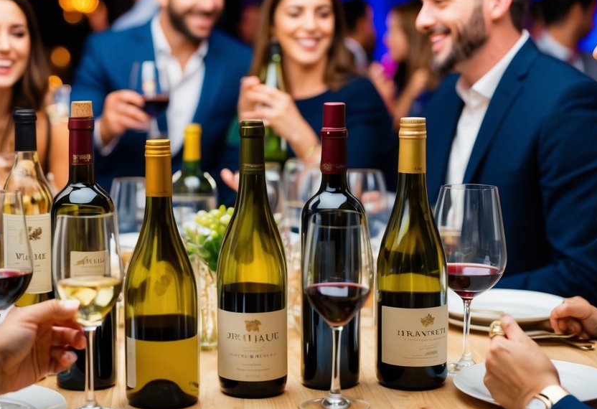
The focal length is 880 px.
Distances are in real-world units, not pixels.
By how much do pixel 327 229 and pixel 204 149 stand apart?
2590 millimetres

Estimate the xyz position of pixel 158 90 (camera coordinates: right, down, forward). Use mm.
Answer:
(-416, -339, 2570)

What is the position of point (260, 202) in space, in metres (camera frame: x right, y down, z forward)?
(-0.06, 0.00, 1.39)

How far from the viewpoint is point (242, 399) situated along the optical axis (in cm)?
131

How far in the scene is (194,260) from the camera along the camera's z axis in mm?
1559

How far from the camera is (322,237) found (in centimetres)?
116

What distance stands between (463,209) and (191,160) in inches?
41.8

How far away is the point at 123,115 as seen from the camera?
2865 millimetres

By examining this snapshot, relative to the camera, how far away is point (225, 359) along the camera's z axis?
130cm

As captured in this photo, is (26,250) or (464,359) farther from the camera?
(464,359)

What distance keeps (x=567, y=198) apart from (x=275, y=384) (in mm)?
1212

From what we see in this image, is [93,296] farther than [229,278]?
No

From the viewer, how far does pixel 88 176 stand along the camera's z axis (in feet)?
4.38

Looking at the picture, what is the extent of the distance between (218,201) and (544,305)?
144cm

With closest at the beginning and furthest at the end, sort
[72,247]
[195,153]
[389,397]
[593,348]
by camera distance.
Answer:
[72,247] < [389,397] < [593,348] < [195,153]

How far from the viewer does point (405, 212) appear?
144cm

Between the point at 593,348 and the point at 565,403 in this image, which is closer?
the point at 565,403

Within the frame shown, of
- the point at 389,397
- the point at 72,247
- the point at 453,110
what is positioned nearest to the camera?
the point at 72,247

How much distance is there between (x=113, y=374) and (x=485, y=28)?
69.4 inches

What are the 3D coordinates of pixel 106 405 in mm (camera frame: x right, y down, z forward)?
(-279, 293, 1273)

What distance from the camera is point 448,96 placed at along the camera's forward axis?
283 cm

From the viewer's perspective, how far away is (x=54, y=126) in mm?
3088

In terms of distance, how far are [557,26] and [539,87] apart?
139 inches
